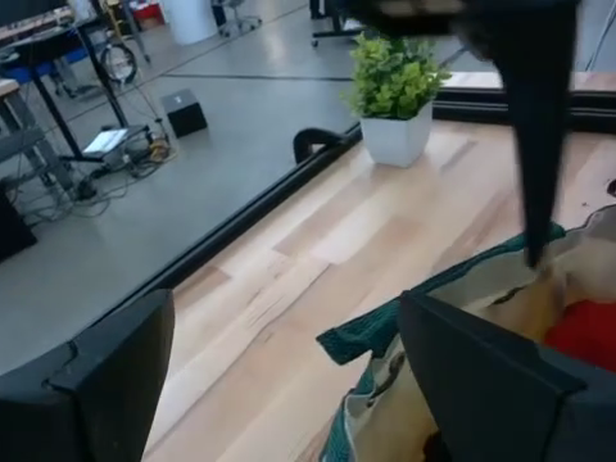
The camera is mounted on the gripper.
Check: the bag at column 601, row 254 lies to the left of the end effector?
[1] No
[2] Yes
1
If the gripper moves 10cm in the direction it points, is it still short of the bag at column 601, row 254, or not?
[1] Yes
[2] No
2
